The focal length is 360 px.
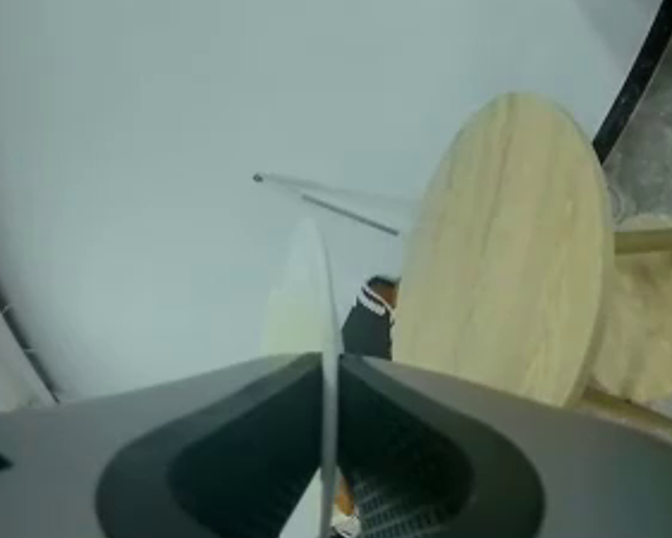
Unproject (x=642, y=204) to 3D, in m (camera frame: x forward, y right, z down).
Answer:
(0.885, 0.923, -0.148)

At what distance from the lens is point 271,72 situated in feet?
2.963

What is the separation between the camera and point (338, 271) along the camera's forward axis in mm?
1459

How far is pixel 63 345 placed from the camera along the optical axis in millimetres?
2247

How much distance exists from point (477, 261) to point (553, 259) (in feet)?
0.547

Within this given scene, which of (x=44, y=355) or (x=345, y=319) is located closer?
(x=345, y=319)

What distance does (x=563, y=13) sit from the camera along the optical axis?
2.338 ft

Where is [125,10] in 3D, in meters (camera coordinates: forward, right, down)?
(0.775, -0.622, -0.709)

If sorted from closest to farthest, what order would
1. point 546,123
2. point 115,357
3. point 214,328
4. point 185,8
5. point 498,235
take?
point 546,123
point 498,235
point 185,8
point 214,328
point 115,357

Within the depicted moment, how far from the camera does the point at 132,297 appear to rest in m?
1.710

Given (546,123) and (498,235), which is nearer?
(546,123)

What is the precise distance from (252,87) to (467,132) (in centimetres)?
65.0

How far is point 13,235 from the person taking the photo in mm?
1505

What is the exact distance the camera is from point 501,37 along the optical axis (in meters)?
0.783

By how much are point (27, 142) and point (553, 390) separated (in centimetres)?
172.9

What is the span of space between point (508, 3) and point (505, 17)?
1.54 inches

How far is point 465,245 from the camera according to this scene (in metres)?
0.555

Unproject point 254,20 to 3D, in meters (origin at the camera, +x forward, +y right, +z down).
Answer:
(0.798, -0.224, -0.651)

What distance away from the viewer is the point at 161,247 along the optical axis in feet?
4.719

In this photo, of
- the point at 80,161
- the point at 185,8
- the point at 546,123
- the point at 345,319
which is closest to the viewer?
the point at 546,123

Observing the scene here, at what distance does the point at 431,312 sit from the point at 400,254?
752 mm

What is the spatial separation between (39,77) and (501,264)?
1.474 meters

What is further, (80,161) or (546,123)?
(80,161)
